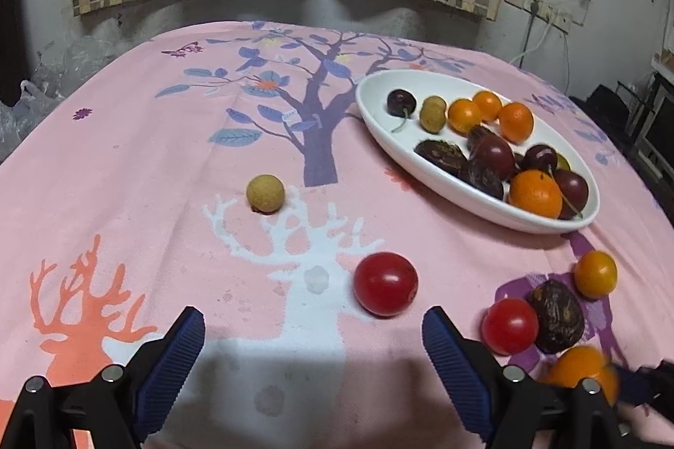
If the photo were rotated 90 degrees clockwise, which would be further right: the red round fruit at (384, 279) or the big mandarin at (534, 193)?
Answer:
the big mandarin
After rotating the frame by 180°, which direction from the red round fruit at (384, 279), left or right, would you look to find the small yellow-brown fruit at (265, 188)?
Answer:
right
With pixel x growing to the right, is the x of the small yellow-brown fruit at (265, 188) minus the x of the big mandarin at (534, 193) negative or positive?
Answer:
negative
